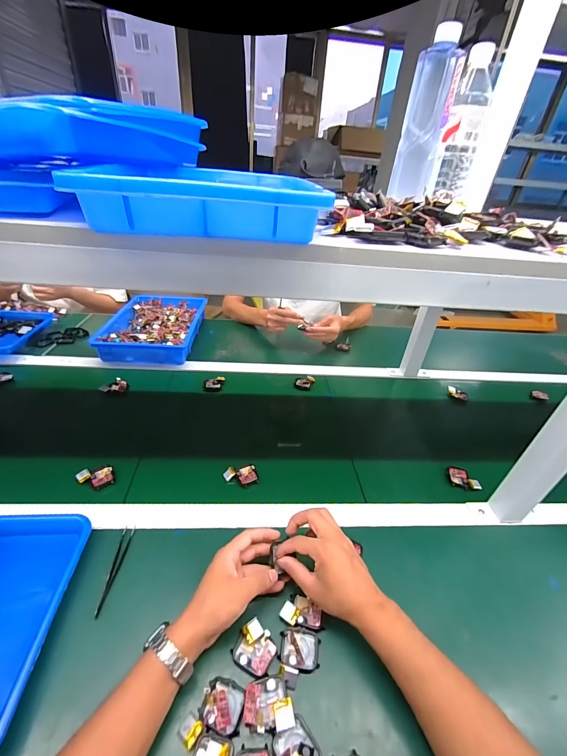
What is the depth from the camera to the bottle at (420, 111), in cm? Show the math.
Edges: (449, 20), (406, 199)
Physical size across the line of sight ≈ 29.2 cm
Size in the image = √((449 - 406)² + (199 - 20)²) = 184 px
Focal length ≈ 310 px
Distance from the camera = focal length × physical size / size in the image = 310 × 29.2 / 184 = 49.2 cm
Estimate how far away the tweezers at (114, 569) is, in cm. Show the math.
Edges: (130, 529), (98, 618)
Physical size across the line of sight ≈ 13.1 cm
Size in the image = √((130 - 98)² + (618 - 529)²) = 95 px
Distance from the camera = focal length × physical size / size in the image = 310 × 13.1 / 95 = 42.7 cm
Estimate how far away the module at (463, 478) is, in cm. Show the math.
Edges: (446, 475), (482, 486)
Physical size across the line of sight ≈ 7.2 cm
Size in the image = √((482 - 446)² + (486 - 475)²) = 38 px
Distance from the camera = focal length × physical size / size in the image = 310 × 7.2 / 38 = 58.7 cm
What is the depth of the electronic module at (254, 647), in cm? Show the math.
Edges: (266, 629), (244, 671)
Physical size across the line of sight ≈ 5.6 cm
Size in the image = √((266 - 244)² + (671 - 629)²) = 47 px
Distance from the camera = focal length × physical size / size in the image = 310 × 5.6 / 47 = 36.9 cm
